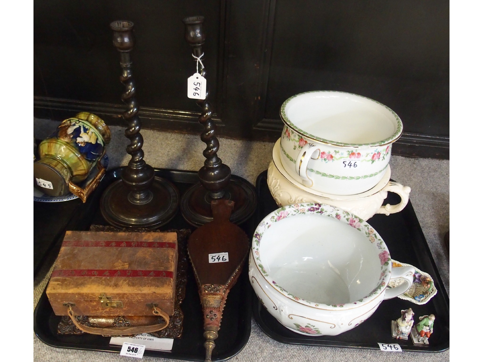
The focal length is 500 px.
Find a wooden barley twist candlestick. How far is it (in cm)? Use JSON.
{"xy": [213, 163], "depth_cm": 91.7}
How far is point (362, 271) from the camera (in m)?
0.822
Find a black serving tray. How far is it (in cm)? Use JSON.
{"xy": [389, 310], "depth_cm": 84.2}
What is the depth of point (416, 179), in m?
1.130
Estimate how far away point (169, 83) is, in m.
1.125
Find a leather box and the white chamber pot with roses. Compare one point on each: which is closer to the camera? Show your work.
Leather box: pixel (115, 273), depth ~ 77.7 cm
White chamber pot with roses: pixel (322, 269), depth ~ 87.2 cm
Depths: 77.7 < 87.2
Closer: leather box
